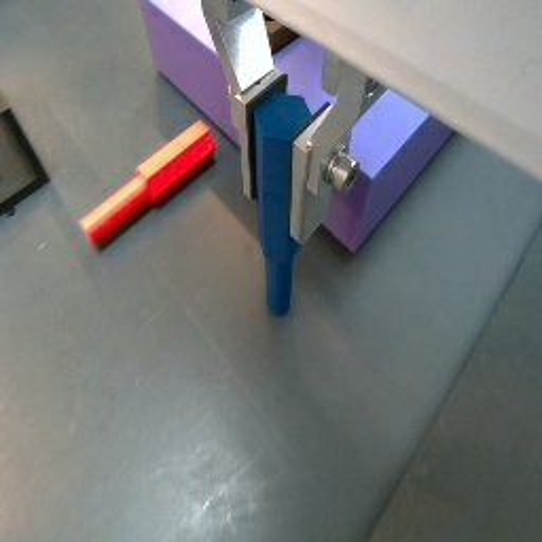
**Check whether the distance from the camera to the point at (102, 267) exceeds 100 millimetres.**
Yes

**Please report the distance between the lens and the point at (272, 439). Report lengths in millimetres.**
Depth: 169 millimetres.

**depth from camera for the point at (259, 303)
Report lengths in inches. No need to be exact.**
8 inches or so.

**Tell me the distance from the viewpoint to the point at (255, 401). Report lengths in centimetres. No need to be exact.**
It's roughly 18 centimetres from the lens.

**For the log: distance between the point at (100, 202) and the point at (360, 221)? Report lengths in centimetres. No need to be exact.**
It's about 18 centimetres.

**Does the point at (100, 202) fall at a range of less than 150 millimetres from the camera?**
No

